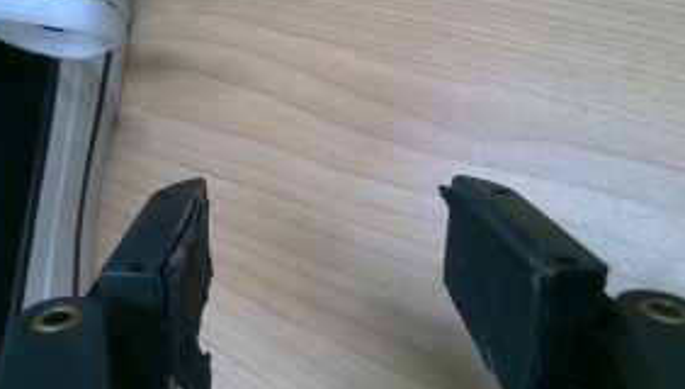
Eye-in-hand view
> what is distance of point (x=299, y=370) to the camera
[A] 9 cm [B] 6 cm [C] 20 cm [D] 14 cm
D
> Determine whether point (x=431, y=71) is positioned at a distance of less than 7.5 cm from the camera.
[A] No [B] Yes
A
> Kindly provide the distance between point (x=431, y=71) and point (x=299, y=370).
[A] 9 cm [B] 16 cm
A
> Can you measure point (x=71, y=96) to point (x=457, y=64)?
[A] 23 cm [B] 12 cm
B
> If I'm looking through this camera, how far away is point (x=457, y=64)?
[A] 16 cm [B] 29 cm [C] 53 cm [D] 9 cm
A
